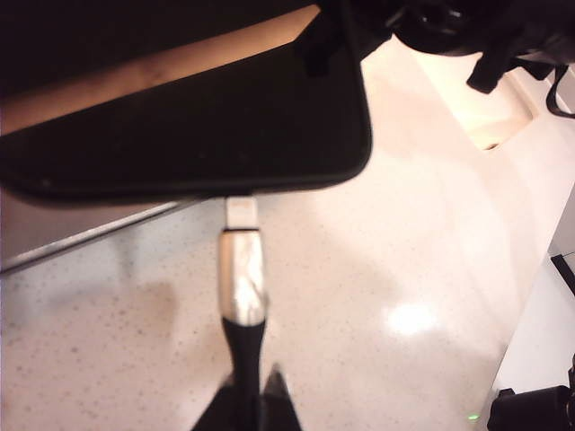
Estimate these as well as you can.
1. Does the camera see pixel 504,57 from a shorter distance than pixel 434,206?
yes
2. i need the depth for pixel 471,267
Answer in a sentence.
Pixel 471,267 lies at roughly 353 millimetres from the camera.
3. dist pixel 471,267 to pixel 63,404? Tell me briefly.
Straight-line distance, pixel 471,267 to pixel 63,404: 316 millimetres.
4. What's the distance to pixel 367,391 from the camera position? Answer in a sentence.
Pixel 367,391 lies at roughly 216 millimetres from the camera.
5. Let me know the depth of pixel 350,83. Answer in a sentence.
The z-distance from the camera to pixel 350,83 is 100 millimetres.
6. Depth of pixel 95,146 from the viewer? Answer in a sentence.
Pixel 95,146 lies at roughly 73 millimetres from the camera.
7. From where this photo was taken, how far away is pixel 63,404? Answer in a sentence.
The camera is separated from pixel 63,404 by 133 millimetres.
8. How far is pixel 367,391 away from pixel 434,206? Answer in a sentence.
Pixel 367,391 and pixel 434,206 sit about 195 millimetres from each other.
